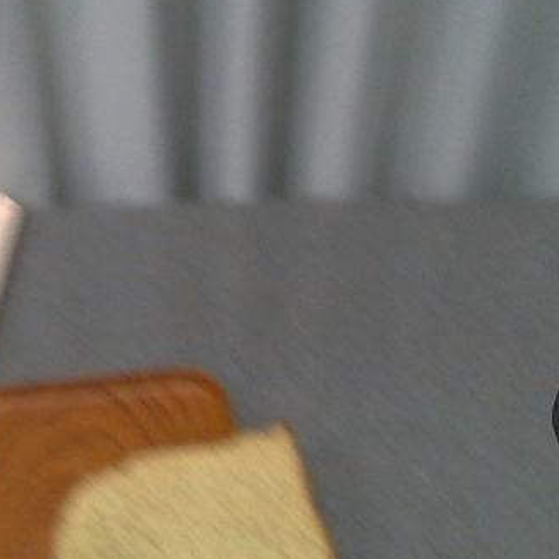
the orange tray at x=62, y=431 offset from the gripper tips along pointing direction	22.8 cm
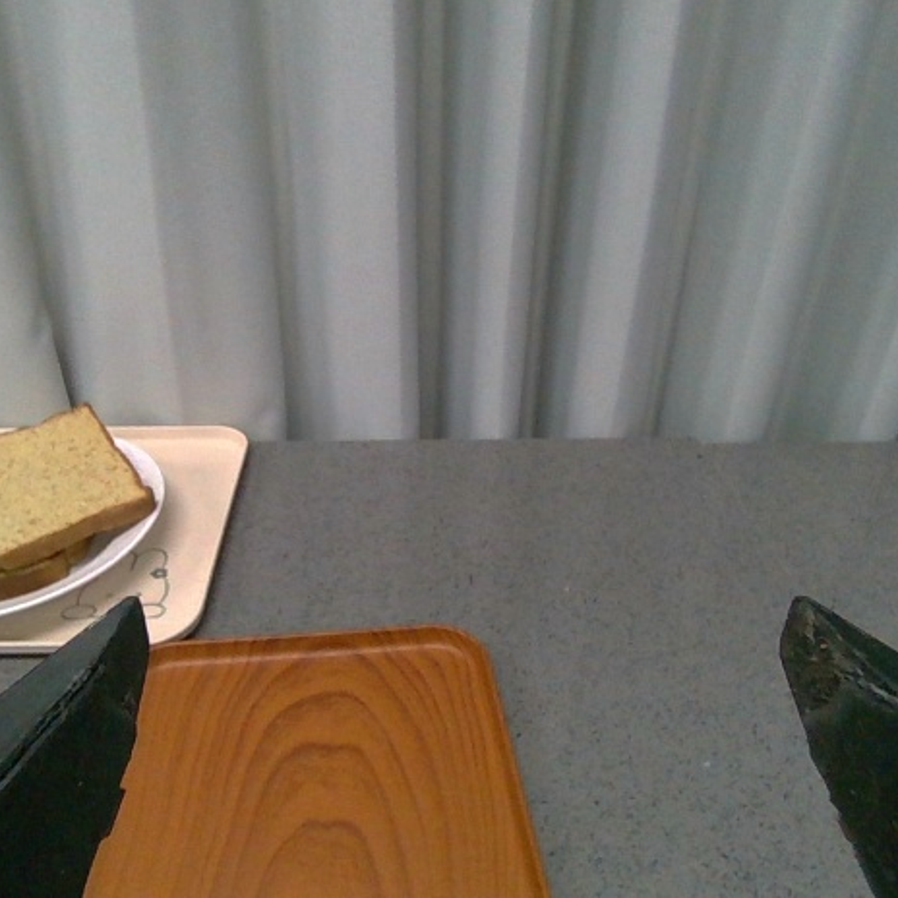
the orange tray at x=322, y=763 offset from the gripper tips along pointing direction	18.7 cm
